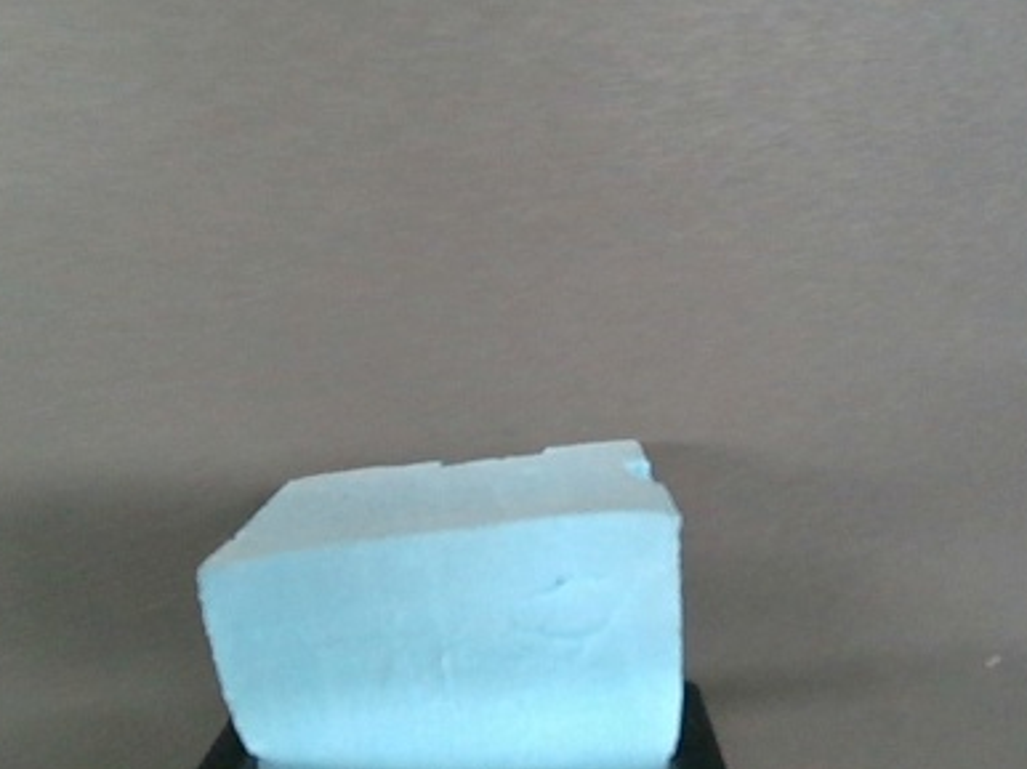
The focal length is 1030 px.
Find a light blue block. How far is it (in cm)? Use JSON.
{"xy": [427, 621], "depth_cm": 12.9}
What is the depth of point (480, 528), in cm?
12.8
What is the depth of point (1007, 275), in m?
0.195
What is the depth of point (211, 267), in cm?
19.2
